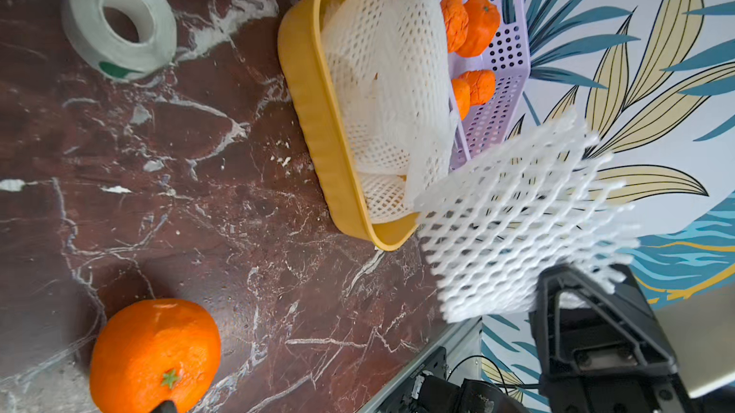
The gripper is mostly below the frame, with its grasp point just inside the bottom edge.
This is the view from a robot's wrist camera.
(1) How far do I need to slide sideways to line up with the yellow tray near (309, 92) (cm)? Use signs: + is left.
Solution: 2.3
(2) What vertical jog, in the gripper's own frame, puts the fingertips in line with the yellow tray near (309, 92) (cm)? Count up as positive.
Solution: 6.1
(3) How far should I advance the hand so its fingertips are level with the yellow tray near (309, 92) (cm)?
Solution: 23.5
